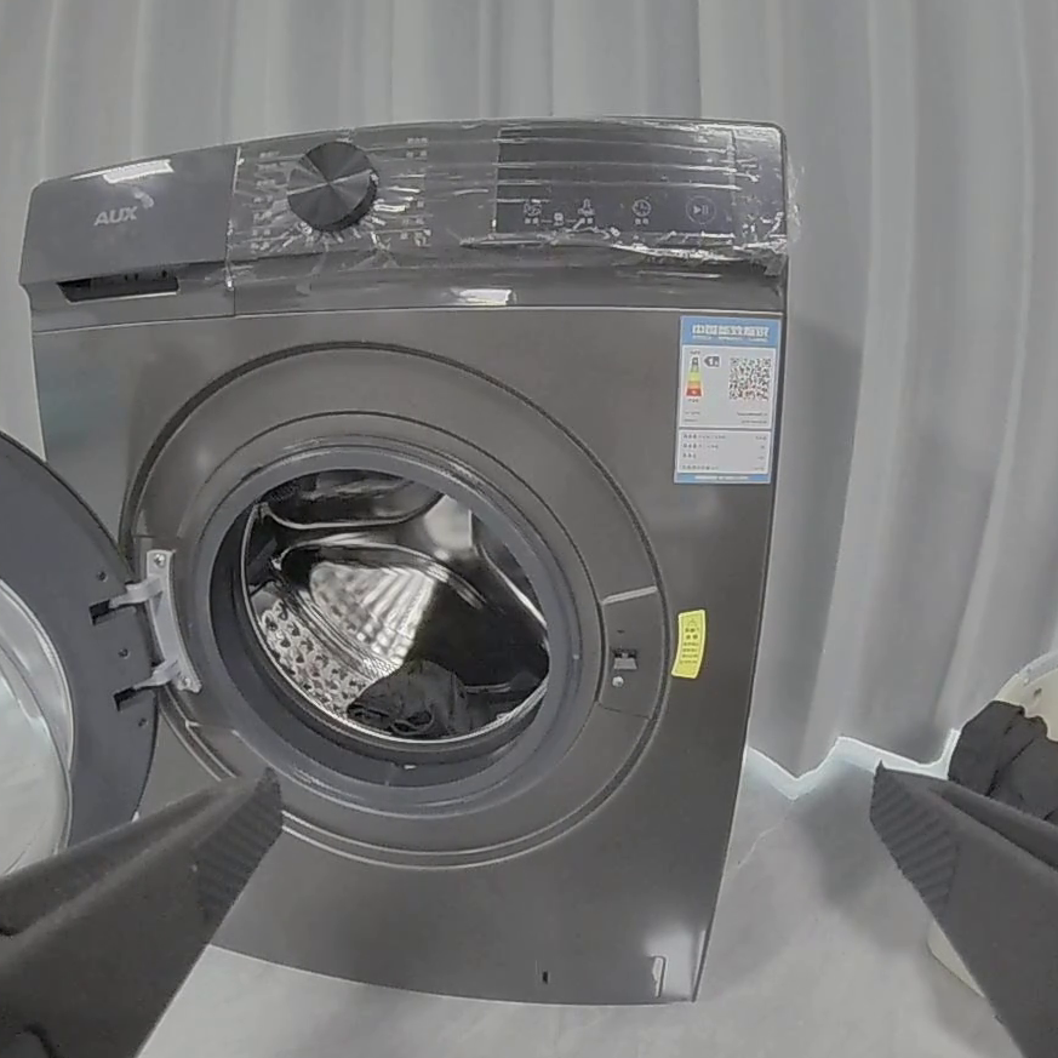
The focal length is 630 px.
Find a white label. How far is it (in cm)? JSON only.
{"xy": [728, 359], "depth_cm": 39.7}
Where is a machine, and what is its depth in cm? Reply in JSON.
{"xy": [455, 481], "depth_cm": 42.9}
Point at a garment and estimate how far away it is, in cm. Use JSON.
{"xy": [1004, 759], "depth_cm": 47.5}
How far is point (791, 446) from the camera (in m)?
0.86
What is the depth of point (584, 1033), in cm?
52.9
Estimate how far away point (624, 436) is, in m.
0.41
